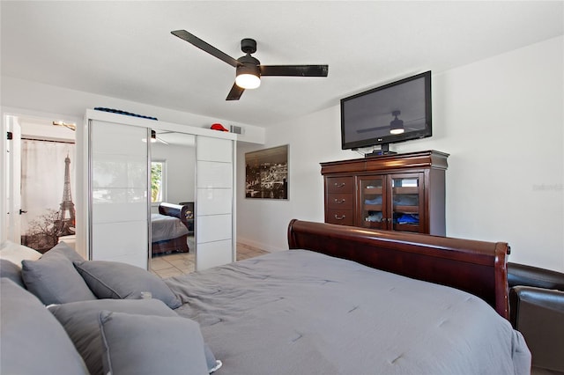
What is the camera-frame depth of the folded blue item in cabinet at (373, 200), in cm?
302.3
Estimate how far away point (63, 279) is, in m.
1.00
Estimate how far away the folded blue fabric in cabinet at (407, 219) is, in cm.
272.9
